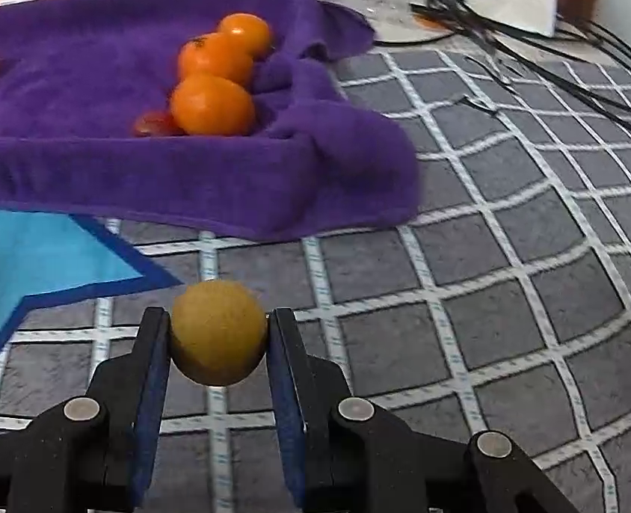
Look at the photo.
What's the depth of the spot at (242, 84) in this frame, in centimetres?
~23.7 centimetres
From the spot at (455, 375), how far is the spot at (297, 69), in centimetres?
~16.2 centimetres
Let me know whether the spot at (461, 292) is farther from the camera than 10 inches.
no
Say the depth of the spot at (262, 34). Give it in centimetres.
~26.5 centimetres
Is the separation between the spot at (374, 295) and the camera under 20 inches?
yes
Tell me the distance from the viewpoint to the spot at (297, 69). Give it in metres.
~0.220 metres
